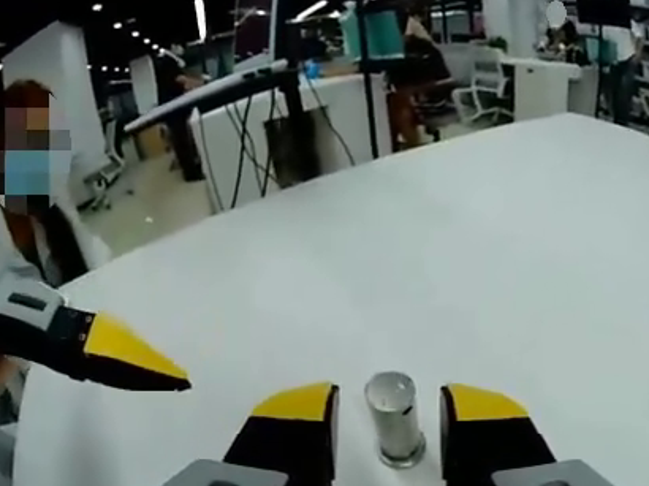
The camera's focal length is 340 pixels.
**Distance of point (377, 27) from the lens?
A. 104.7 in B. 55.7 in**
B

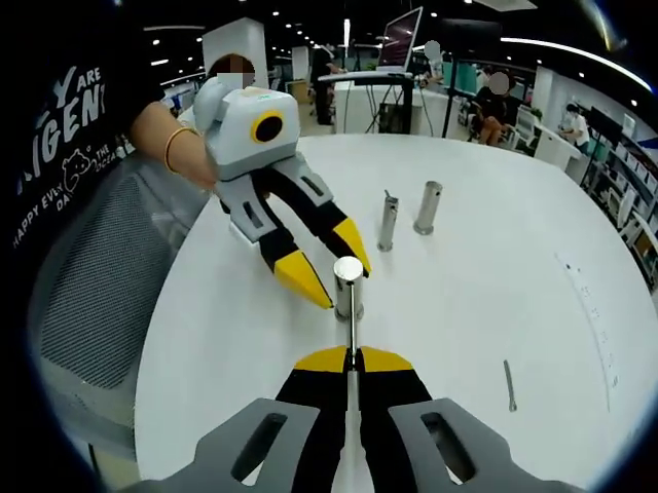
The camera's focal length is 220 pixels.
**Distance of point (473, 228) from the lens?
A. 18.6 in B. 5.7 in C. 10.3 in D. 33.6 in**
C

